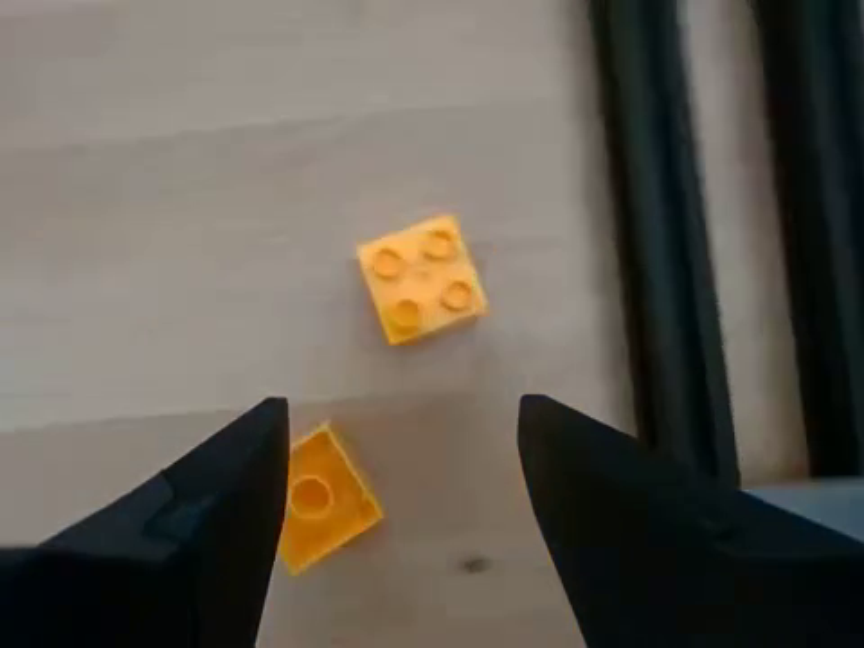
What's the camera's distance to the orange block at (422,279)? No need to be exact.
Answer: About 18 centimeters
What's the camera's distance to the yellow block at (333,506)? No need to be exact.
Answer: About 17 centimeters
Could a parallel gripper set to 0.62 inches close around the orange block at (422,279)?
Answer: Nope
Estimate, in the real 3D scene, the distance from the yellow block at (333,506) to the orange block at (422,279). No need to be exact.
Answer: About 7 centimeters
